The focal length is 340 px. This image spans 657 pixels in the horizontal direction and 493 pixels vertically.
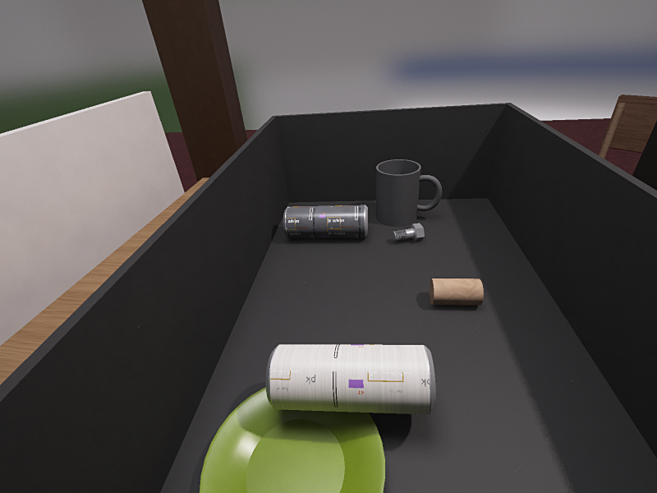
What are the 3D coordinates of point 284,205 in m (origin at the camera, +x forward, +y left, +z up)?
(0.649, 0.085, 0.080)

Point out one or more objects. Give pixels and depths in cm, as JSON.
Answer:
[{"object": "can", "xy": [326, 222], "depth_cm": 52.5}, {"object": "mug", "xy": [401, 192], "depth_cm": 53.9}, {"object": "cylinder", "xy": [456, 292], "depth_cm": 39.3}]

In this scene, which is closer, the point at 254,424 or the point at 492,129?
the point at 254,424

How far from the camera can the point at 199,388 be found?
1.075 feet

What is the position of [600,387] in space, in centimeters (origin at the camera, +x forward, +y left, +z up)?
(31.1, -25.1, -13.0)

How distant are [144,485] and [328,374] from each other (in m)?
0.155

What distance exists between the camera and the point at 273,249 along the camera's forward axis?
1.786 ft

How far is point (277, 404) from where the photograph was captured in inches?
10.80

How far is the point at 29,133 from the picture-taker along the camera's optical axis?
20.03 inches

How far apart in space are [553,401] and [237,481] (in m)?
0.279

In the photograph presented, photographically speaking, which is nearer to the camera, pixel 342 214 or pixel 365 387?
pixel 365 387

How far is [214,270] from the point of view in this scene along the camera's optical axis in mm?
359

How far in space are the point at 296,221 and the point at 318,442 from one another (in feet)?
1.059

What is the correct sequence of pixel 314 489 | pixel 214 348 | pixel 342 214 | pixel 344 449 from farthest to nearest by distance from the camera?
pixel 342 214 > pixel 214 348 > pixel 344 449 > pixel 314 489

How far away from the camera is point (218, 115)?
2.179 metres

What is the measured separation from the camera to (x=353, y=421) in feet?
0.945

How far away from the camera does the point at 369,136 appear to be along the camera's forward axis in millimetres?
595

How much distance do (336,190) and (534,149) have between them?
0.333 meters
